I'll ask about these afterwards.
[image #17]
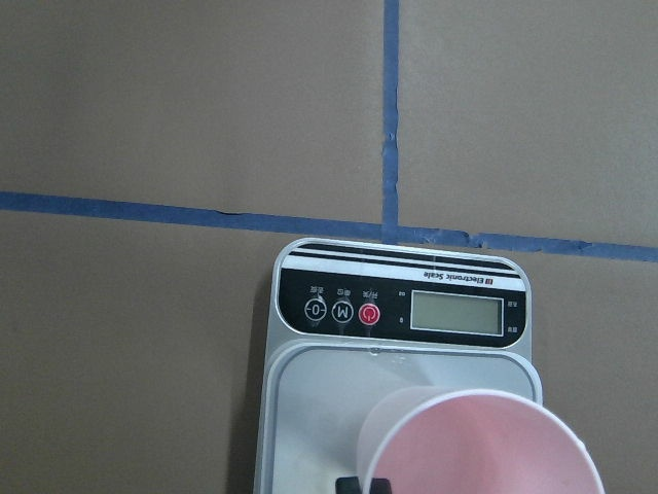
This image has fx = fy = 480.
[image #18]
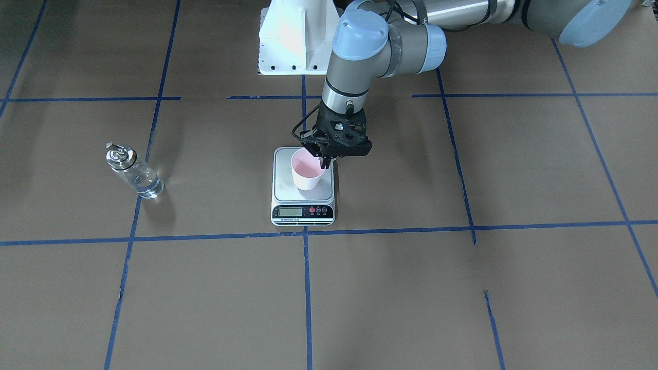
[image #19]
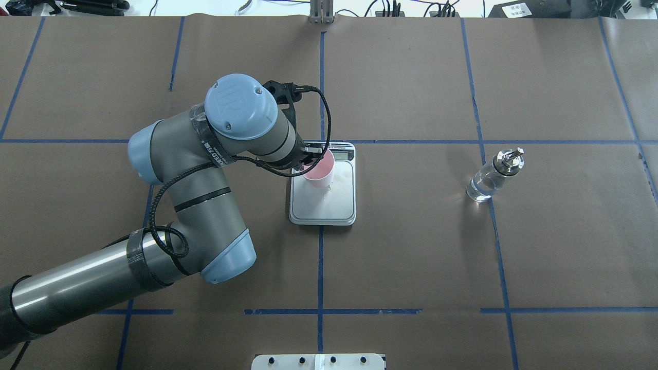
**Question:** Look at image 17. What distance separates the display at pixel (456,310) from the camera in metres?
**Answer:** 0.267 metres.

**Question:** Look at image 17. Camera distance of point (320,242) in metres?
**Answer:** 0.261 metres.

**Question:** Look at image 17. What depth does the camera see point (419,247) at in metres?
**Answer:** 0.291 metres.

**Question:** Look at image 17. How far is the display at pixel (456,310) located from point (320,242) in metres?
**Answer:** 0.085 metres.

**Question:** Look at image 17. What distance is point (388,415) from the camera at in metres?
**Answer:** 0.206 metres.

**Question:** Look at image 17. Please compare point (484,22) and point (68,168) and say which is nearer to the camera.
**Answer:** Point (68,168).

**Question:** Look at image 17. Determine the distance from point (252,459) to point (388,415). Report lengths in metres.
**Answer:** 0.092 metres.

